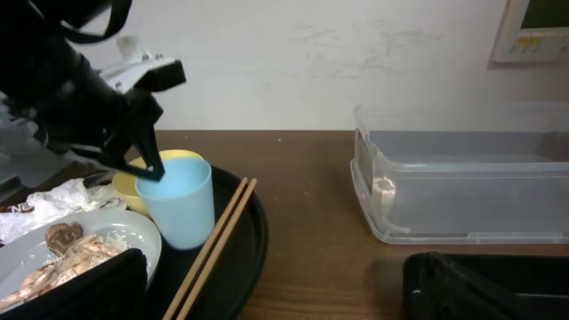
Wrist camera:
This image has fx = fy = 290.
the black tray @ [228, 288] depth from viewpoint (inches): 11.2
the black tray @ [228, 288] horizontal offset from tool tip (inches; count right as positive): -2.1
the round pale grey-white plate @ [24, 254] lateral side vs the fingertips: left
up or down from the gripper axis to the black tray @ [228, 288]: down
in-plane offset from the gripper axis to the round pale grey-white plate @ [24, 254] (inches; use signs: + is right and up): (-11.4, -6.3)
